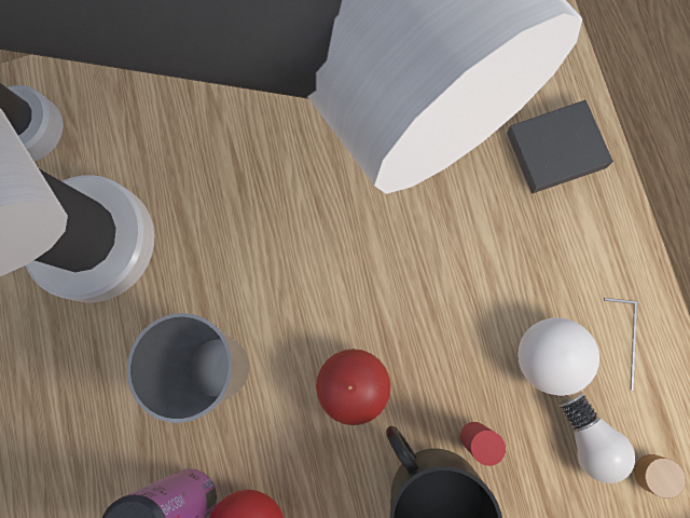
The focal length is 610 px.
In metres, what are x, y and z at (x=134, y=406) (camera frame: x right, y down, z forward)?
(-0.208, 0.145, 0.602)

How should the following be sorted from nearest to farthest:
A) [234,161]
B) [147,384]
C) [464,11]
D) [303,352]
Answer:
[464,11], [147,384], [303,352], [234,161]

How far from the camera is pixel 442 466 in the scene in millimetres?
464

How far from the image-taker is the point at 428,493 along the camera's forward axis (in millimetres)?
560

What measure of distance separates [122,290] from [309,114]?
0.264 m

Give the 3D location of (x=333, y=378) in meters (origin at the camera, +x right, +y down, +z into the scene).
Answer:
(-0.010, 0.104, 0.531)

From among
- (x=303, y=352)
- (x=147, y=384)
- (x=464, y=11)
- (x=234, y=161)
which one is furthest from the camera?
(x=234, y=161)

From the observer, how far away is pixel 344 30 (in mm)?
206

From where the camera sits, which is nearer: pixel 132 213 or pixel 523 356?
pixel 523 356

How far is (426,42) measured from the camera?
194 millimetres

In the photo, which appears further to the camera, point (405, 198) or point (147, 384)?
point (405, 198)

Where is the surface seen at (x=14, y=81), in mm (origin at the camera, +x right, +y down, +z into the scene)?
(-368, -197, 678)

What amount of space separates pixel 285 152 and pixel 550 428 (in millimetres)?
375

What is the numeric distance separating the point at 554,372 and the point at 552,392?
2.4 cm

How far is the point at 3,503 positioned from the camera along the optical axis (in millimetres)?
595

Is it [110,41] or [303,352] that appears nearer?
[110,41]

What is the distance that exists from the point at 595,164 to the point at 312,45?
450 mm

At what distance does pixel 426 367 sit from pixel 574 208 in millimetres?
213

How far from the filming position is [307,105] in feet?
2.112

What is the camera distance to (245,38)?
207mm

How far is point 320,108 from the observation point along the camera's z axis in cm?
23.8

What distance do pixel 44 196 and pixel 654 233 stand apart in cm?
53.6

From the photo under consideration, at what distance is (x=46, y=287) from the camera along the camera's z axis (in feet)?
1.952
